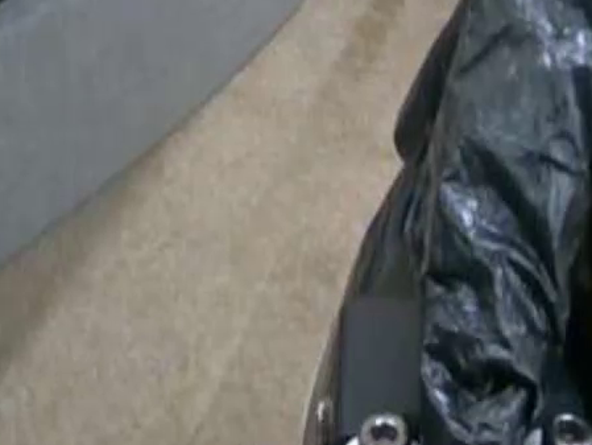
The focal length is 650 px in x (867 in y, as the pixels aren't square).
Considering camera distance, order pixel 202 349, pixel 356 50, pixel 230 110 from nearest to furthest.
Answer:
pixel 202 349 → pixel 230 110 → pixel 356 50

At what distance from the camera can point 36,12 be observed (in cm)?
49.5

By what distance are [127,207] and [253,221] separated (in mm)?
122

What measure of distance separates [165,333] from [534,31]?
49.7cm

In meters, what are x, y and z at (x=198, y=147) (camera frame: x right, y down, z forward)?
(-0.101, -0.059, 0.714)

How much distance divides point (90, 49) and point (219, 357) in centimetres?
21.9

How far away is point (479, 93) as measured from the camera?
0.114 meters

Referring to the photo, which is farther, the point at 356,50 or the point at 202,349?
the point at 356,50

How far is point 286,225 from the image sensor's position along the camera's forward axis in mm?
681

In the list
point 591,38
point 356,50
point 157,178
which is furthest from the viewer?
point 356,50

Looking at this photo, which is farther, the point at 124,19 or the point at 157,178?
the point at 157,178

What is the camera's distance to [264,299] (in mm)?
619

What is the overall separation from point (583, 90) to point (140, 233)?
558mm

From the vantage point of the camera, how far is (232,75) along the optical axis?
2.585ft

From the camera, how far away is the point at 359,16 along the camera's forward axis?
93.1 cm

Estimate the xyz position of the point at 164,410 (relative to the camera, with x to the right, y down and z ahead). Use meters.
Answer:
(-0.106, 0.116, 0.537)

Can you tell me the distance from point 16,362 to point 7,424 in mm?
43

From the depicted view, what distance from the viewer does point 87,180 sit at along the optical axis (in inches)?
24.64

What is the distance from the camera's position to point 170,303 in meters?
0.596

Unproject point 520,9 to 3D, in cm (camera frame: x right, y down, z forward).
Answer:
(4.2, -3.0, 11.9)

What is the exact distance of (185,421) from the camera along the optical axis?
534 mm

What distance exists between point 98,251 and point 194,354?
0.392 feet

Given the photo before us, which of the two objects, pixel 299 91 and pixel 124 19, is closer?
pixel 124 19
